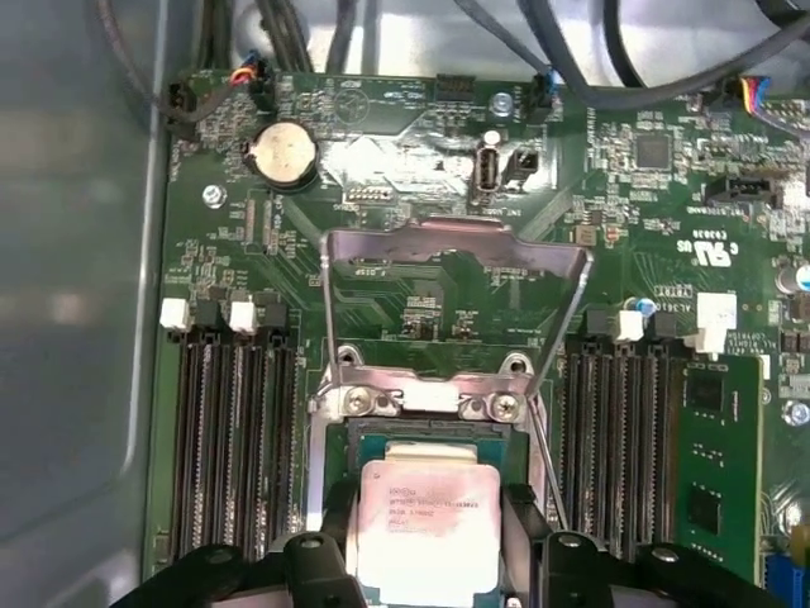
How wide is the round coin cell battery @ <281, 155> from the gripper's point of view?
~2.1 cm
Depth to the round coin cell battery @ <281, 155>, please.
~16.1 cm
